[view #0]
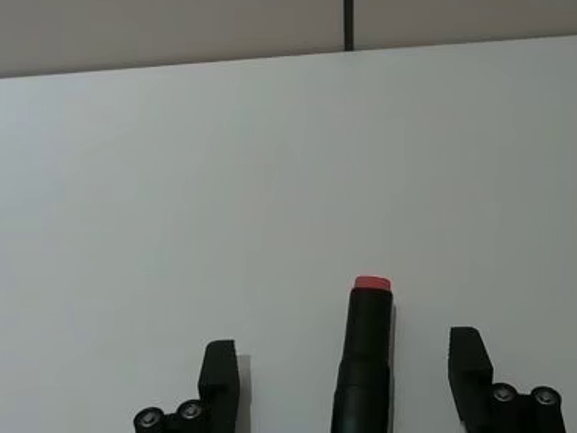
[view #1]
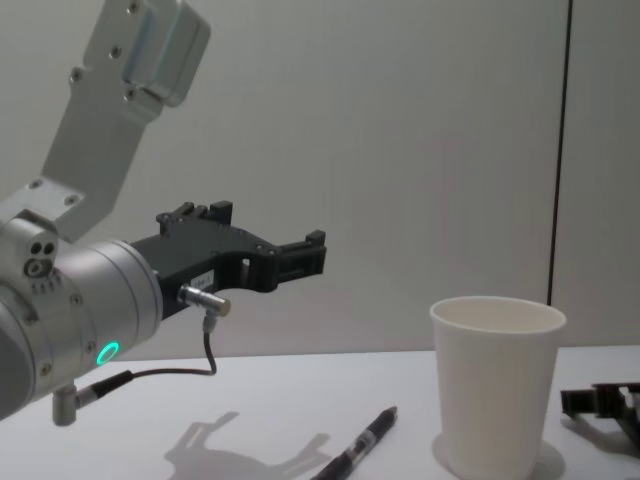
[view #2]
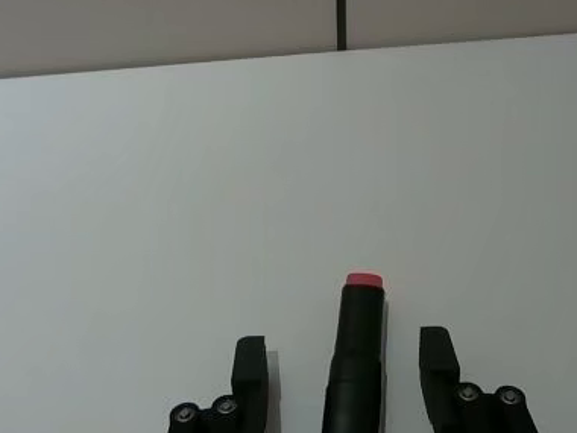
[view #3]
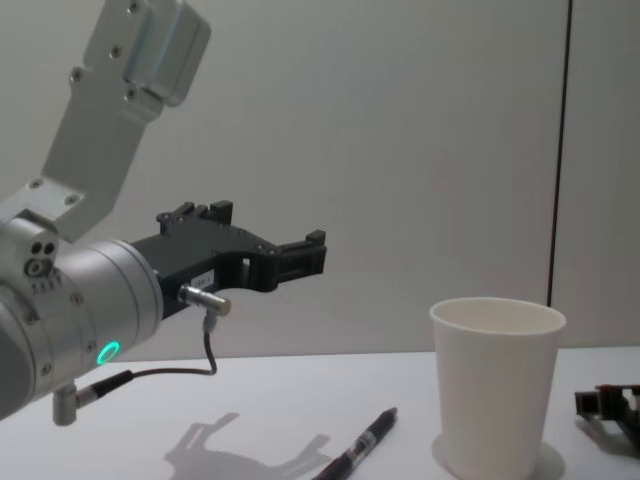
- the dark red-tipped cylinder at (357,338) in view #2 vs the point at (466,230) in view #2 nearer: the dark red-tipped cylinder at (357,338) in view #2
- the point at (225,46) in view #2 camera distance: 27.8 centimeters
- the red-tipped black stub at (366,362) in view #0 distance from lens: 17.5 centimeters
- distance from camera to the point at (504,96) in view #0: 25.3 centimeters
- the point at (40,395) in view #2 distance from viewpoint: 19.6 centimeters
